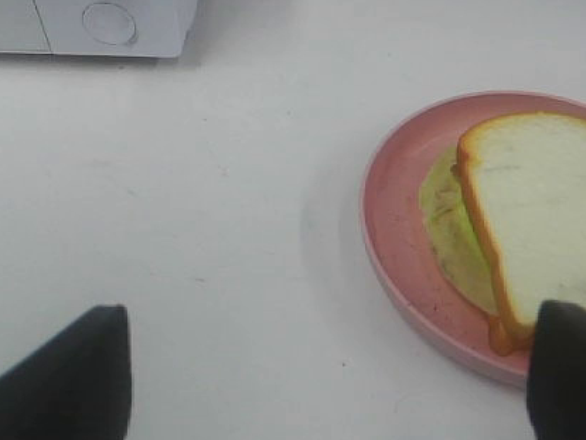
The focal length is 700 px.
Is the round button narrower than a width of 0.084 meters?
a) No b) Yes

b

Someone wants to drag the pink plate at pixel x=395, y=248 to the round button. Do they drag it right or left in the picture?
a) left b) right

a

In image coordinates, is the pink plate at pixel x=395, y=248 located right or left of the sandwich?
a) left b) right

a

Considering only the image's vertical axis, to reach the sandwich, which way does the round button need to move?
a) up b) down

b

